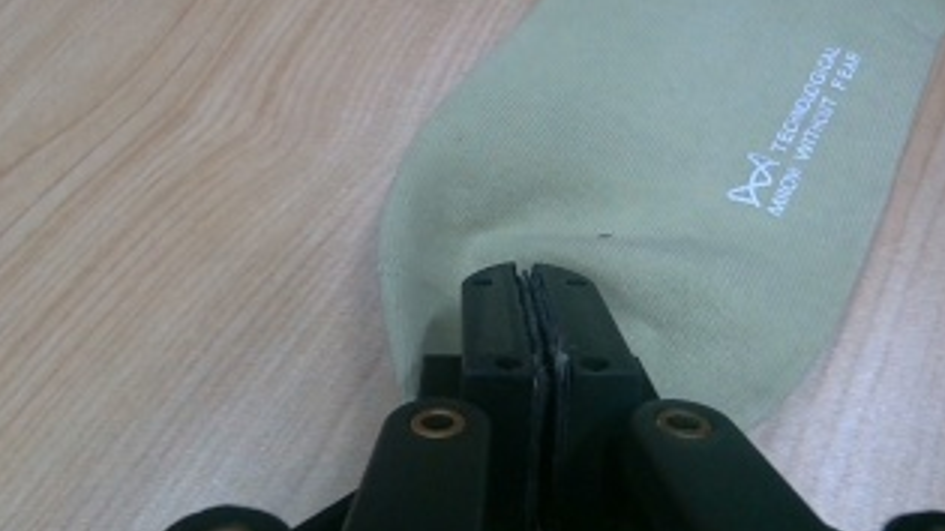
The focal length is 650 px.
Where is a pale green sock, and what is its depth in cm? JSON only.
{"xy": [661, 148], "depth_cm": 11.0}
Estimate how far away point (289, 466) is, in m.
0.110
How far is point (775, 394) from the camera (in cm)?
10.7
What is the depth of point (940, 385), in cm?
10.7
